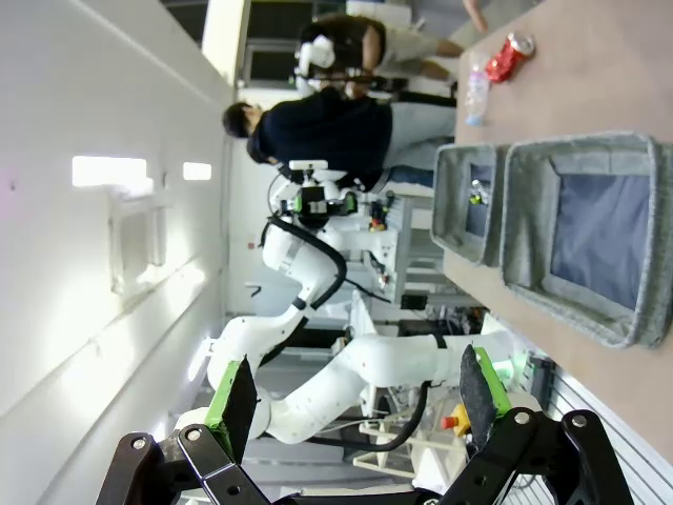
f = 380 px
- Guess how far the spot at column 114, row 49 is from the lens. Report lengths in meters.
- 2.10m.
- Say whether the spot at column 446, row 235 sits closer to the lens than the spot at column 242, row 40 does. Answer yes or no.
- Yes.
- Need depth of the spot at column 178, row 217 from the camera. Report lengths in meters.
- 3.85m.
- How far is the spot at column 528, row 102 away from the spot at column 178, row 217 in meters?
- 3.83m.
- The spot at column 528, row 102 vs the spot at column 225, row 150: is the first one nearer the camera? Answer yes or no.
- Yes.
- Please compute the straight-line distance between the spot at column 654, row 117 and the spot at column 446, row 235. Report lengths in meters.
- 0.61m.
